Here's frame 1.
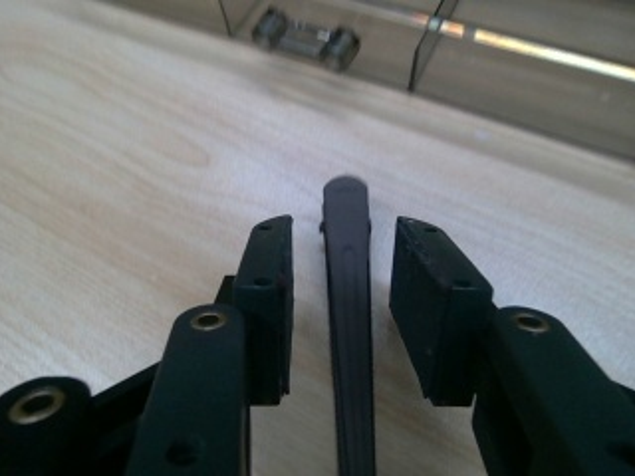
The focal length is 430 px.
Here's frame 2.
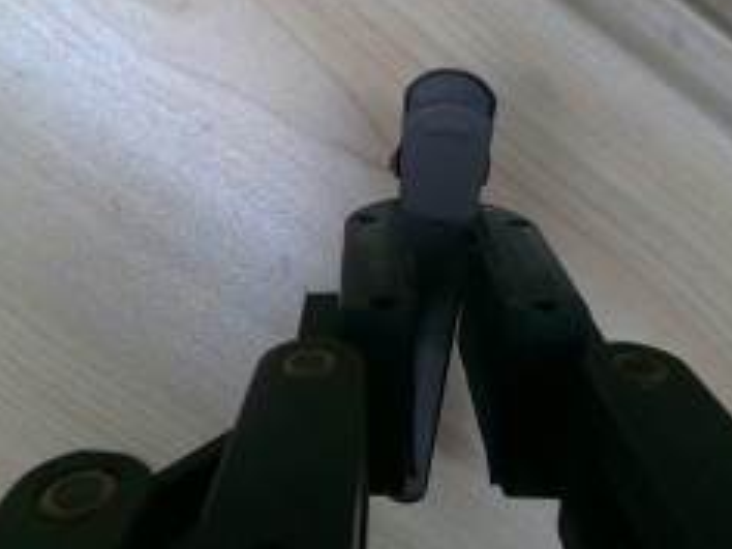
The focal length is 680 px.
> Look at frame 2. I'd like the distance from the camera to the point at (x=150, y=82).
12 centimeters
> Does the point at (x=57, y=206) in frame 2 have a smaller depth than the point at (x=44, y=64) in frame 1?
yes
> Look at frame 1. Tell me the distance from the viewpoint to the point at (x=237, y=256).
12 centimeters
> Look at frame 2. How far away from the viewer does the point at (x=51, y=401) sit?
15 centimeters
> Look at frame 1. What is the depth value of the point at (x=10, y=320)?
12 centimeters
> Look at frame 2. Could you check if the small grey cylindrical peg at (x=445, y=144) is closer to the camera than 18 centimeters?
yes
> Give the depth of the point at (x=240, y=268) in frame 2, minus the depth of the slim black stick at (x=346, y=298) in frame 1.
3 centimeters
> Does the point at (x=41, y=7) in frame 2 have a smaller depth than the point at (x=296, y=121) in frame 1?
yes
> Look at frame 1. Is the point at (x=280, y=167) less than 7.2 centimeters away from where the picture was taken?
no
